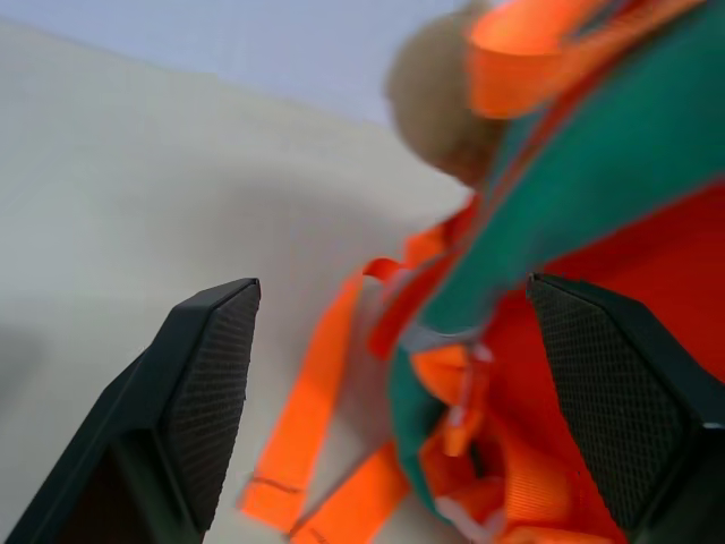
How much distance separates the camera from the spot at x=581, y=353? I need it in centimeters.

8.2 cm, roughly.

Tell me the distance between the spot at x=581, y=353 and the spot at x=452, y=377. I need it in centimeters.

About 7.9 cm apart.

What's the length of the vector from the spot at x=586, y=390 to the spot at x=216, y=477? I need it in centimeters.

I get 6.7 cm.

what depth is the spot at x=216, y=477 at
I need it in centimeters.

I'd say 7.5 cm.

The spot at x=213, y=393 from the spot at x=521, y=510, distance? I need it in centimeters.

I get 11.7 cm.

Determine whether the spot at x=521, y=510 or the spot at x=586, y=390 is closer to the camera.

The spot at x=586, y=390.

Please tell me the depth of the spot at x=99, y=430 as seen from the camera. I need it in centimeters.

5.7 cm, roughly.

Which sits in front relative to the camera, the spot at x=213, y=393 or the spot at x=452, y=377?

That's the spot at x=213, y=393.

